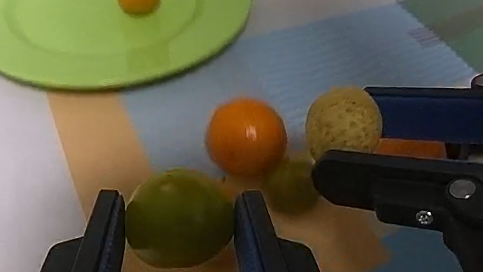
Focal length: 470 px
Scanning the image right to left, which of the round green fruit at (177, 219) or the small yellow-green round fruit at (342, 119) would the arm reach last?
The round green fruit.
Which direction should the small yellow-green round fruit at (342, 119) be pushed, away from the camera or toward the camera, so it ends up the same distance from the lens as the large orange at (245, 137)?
Away from the camera.
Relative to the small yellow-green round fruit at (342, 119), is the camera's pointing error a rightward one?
No.
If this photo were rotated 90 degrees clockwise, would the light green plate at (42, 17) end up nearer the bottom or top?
Top.
